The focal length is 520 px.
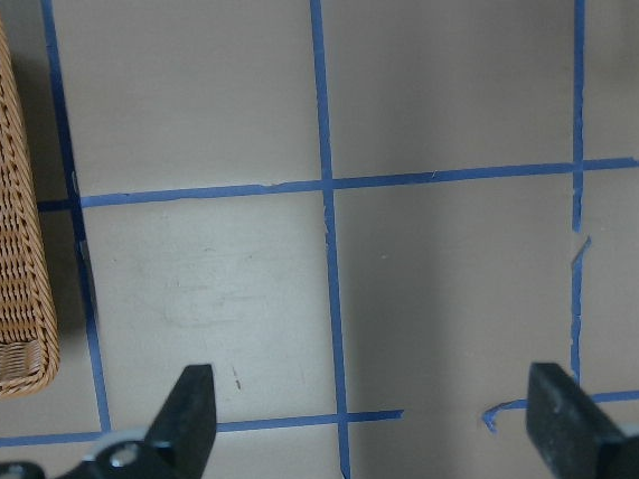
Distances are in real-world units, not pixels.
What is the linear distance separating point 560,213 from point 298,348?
0.938ft

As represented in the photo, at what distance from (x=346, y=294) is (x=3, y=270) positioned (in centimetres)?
32.3

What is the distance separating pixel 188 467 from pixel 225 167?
0.395 meters

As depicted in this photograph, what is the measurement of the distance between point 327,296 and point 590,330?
0.266m

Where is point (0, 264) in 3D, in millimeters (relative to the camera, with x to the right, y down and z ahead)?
(-298, 24, 495)

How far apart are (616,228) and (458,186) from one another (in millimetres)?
161

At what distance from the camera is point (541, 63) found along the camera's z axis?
0.476 metres

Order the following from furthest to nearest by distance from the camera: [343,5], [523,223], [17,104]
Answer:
[523,223]
[343,5]
[17,104]

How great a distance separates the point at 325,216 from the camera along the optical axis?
1.635 ft

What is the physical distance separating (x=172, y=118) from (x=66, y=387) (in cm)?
28.7

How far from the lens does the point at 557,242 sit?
0.502m

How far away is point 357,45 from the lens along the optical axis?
1.556 ft

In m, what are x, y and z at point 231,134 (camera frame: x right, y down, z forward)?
(-0.081, -0.096, 0.487)

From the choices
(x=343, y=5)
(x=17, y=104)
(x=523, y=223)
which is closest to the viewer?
(x=17, y=104)

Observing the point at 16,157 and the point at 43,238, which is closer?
the point at 16,157

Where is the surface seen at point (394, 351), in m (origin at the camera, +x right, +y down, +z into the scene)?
(0.075, 0.112, 0.519)

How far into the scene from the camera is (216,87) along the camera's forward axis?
480 millimetres

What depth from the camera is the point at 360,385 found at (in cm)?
52.4

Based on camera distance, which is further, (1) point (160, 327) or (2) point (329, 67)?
(1) point (160, 327)

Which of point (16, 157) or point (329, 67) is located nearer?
point (16, 157)

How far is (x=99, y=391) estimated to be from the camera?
525 mm

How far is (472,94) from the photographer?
18.90 inches

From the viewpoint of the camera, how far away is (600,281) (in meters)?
0.508
